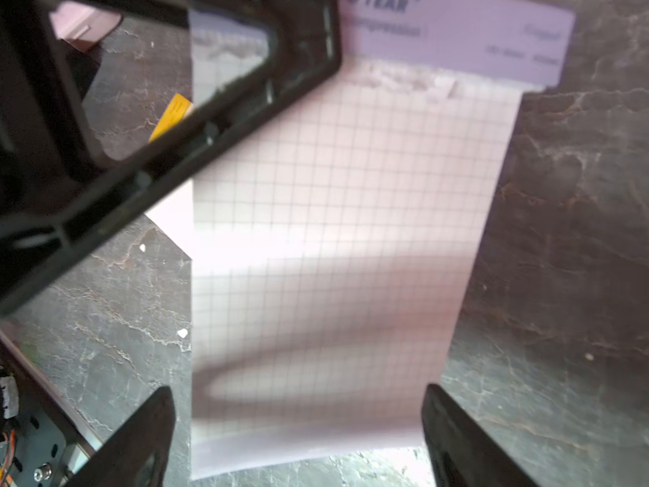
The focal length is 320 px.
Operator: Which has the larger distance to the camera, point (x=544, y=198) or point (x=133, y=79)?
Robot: That's point (x=133, y=79).
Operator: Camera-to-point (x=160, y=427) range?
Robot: Estimated at 0.086 metres.
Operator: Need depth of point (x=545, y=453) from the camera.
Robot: It's about 0.179 metres away.
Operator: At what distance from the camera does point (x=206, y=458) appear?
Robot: It's about 0.108 metres away.
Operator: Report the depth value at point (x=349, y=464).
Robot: It's about 0.205 metres away.
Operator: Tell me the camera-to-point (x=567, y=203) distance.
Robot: 0.184 metres or so.
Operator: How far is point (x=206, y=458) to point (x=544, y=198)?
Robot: 0.200 metres
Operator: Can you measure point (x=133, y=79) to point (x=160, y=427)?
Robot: Approximately 0.313 metres.
